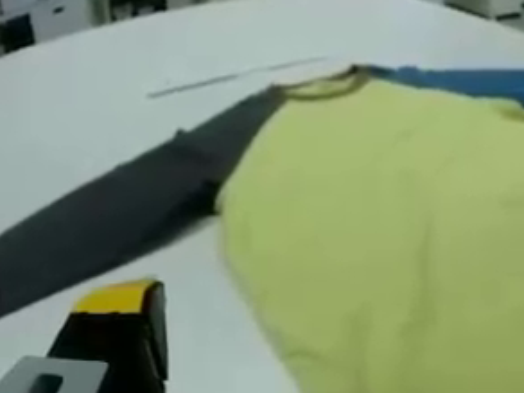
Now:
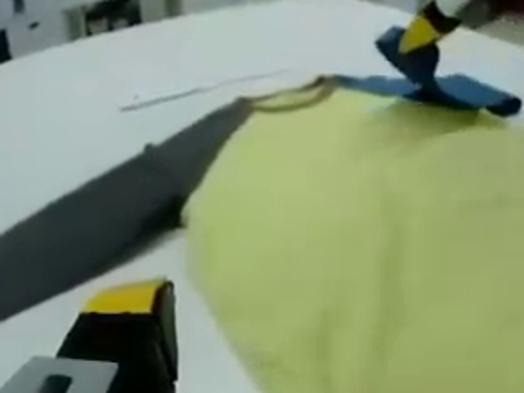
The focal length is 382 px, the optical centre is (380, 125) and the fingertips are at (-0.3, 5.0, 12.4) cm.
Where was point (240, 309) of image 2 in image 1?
[273, 297]
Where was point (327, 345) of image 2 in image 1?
[358, 335]
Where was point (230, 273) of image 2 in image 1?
[264, 260]
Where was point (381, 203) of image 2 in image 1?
[414, 195]
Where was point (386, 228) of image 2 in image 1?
[419, 221]
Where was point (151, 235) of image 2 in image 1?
[184, 221]
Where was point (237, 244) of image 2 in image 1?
[272, 232]
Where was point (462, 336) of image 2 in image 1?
[492, 329]
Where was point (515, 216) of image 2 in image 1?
out of view
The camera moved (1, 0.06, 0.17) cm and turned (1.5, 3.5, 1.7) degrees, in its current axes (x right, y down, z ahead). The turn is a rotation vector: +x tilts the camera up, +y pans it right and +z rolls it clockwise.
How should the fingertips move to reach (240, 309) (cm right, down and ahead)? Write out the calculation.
In image 1: (273, 297)
Lens distortion: too large to triangulate
Depth ≈ 20.3 cm
Right of the camera ≈ -8.6 cm
Down from the camera ≈ 11.3 cm
Offset = (right, down, depth) - fingertips = (-8.6, 11.3, 20.3) - (-0.3, 5.0, 12.4) = (-8.3, 6.3, 7.9) cm
If I closed now, would that point be between the fingertips? no
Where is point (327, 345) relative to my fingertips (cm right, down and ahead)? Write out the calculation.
In image 1: (358, 335)
Lens distortion: too large to triangulate
Depth ≈ 18.6 cm
Right of the camera ≈ -3.0 cm
Down from the camera ≈ 12.3 cm
Offset = (right, down, depth) - fingertips = (-3.0, 12.3, 18.6) - (-0.3, 5.0, 12.4) = (-2.7, 7.3, 6.2) cm
If I closed now, would that point be between the fingertips? no
